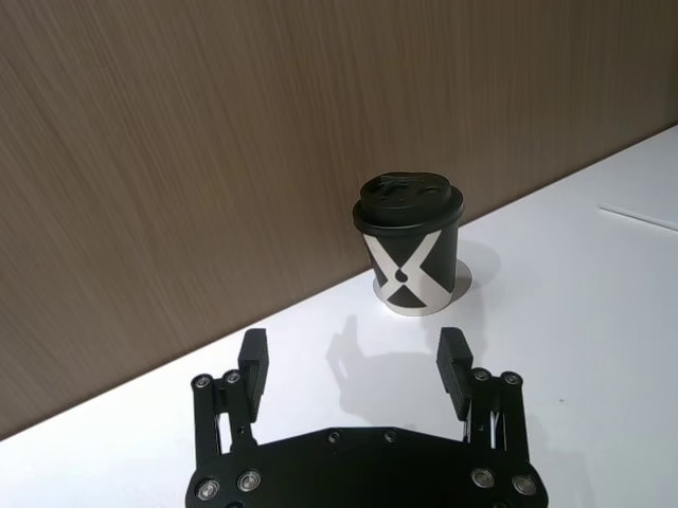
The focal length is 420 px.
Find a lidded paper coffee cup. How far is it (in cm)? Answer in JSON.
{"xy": [408, 249], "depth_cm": 31.4}
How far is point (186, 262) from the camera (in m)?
0.355
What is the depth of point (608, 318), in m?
0.313
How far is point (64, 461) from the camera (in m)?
0.304
